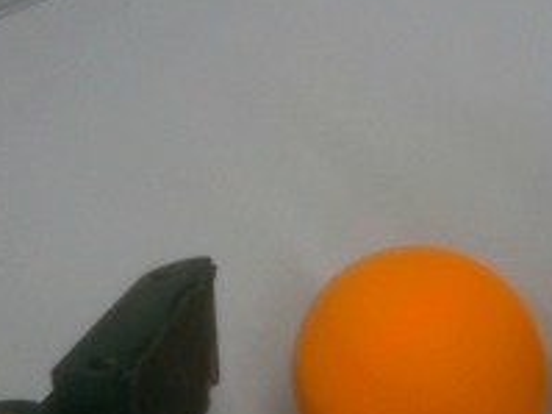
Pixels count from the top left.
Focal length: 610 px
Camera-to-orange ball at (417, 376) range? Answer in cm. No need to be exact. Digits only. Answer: 8
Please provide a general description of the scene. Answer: A smooth, bright orange ball lies on a plain grey surface, partly cut off by the bottom edge of the view. To its left, a dark, angular piece that appears to be a gripper finger extends into the view. The image is slightly blurred.
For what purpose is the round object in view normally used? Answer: Playing games or sports
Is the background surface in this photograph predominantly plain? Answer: Yes, the background surface is predominantly plain.
